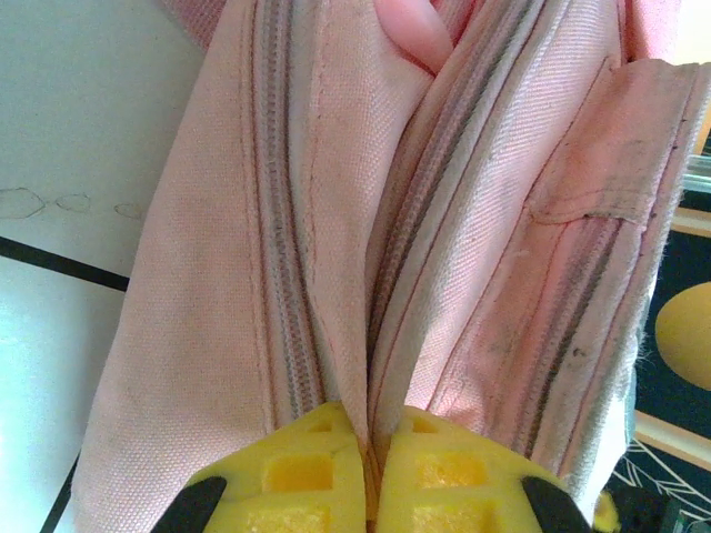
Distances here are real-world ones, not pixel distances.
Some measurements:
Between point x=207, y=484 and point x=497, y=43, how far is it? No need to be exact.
12 centimeters.
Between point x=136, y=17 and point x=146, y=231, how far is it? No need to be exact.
5 centimeters.
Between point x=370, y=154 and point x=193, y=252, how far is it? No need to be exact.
5 centimeters.
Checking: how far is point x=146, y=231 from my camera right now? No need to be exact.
11 centimeters.
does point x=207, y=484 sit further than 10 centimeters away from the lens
No.
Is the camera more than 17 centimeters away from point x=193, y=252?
No.
